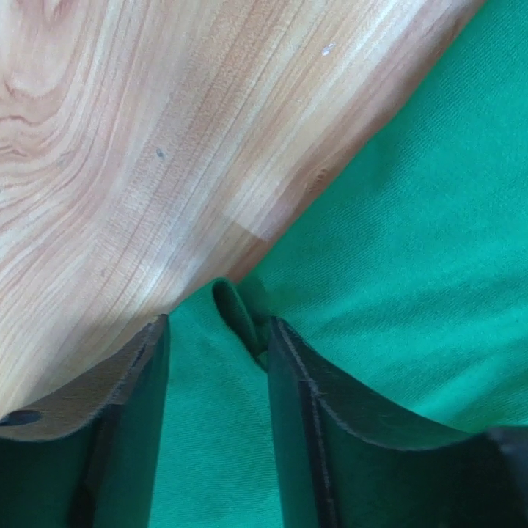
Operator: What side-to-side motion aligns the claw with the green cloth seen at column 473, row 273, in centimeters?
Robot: right: 7.4 cm
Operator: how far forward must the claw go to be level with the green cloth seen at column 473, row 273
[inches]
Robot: 0.3 in
